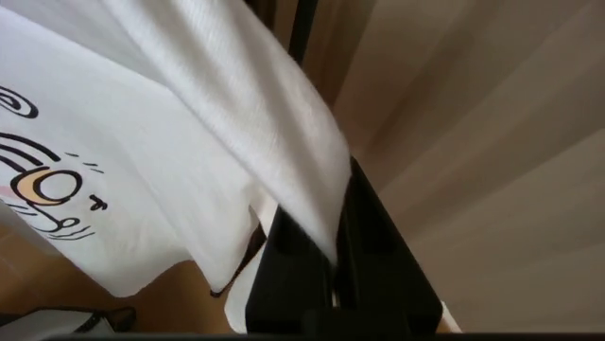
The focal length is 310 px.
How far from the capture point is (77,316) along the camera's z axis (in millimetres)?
807

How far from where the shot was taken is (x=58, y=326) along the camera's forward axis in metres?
0.80

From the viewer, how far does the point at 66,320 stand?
0.81 meters
